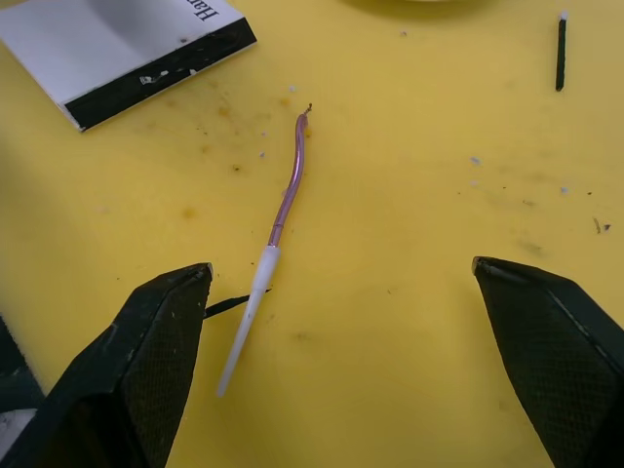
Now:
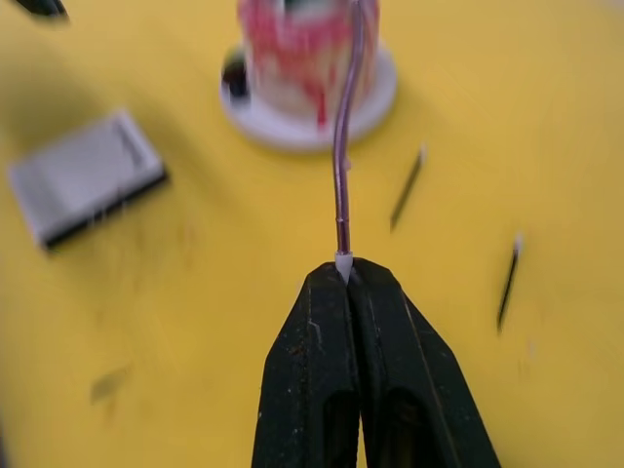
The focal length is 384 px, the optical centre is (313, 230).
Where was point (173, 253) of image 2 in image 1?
[280, 126]
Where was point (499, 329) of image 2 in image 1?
out of view
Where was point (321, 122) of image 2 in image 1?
out of view
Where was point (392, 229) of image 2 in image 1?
[557, 93]
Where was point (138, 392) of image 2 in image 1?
[286, 309]
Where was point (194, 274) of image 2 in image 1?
[321, 149]
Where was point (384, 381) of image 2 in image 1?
on the gripper
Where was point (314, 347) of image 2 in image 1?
on the gripper
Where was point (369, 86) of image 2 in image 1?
out of view
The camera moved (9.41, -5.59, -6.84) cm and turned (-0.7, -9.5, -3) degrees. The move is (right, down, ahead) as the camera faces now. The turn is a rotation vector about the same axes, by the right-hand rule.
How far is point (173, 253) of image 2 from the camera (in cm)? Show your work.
In image 1: (280, 126)
Lens distortion: small
Corrected for the turn = (280, 126) rotated by (0.7, 9.5, 3) degrees = (349, 121)
Parallax in x = 349 - 173 = 176 px
Pixels from centre = 349 - 313 = 36 px
Depth = (focal length * move right - pixels from centre * move ahead) / parallax = (384 * 9.41 - 36 * (-6.84)) / 176 = (3613.44 - (-246.24)) / 176 = 3859.68 / 176 = 21.9 cm
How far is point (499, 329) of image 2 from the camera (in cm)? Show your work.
In image 1: out of view, so can't triangulate
Depth by eye ≈ 18.9 cm
